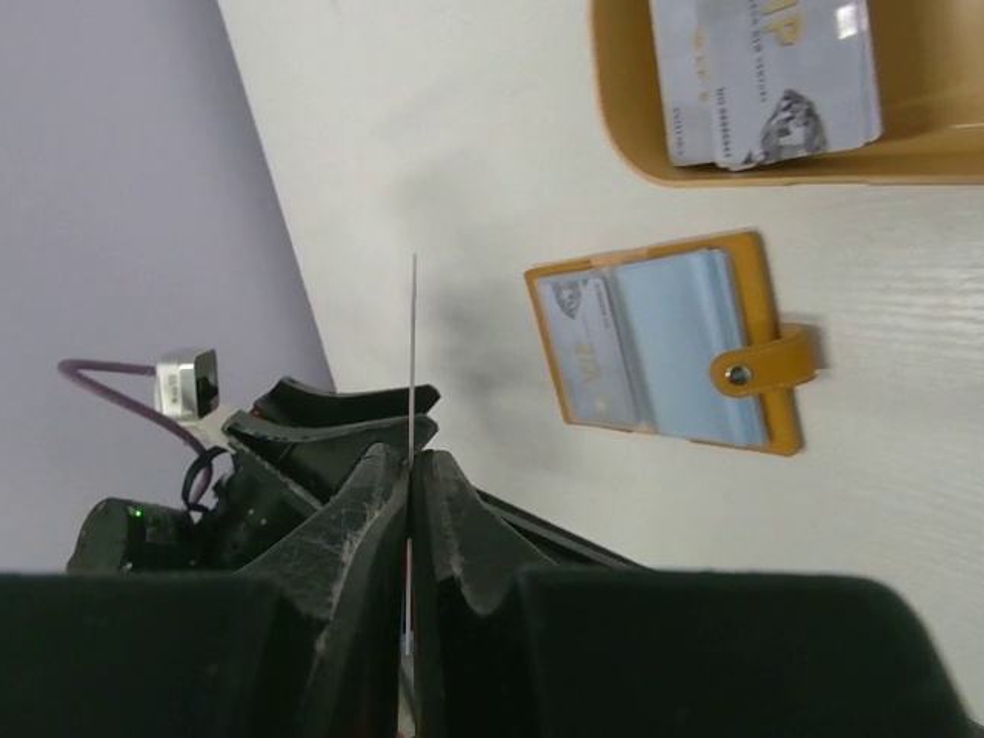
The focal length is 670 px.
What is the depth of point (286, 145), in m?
0.70
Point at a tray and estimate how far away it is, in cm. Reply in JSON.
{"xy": [977, 57], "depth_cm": 19.8}
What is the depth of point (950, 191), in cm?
21.7
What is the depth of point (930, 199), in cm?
22.2
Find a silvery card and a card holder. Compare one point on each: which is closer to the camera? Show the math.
Silvery card: pixel (792, 83), depth ≈ 21.7 cm
Card holder: pixel (678, 362), depth ≈ 33.1 cm
Comparison: 21.7 < 33.1
Answer: silvery card
